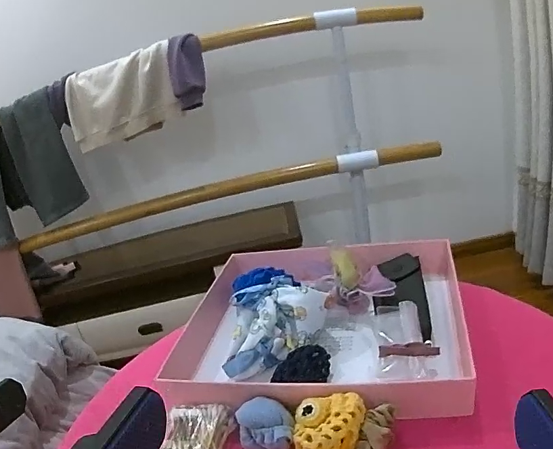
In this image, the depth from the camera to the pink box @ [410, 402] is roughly 30.3 centimeters.
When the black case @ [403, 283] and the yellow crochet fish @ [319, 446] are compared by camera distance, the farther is the black case.
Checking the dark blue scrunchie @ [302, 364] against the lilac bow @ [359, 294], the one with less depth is the dark blue scrunchie.
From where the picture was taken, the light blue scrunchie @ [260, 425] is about 30.1 centimeters away.
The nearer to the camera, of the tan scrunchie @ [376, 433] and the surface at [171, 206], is the tan scrunchie @ [376, 433].
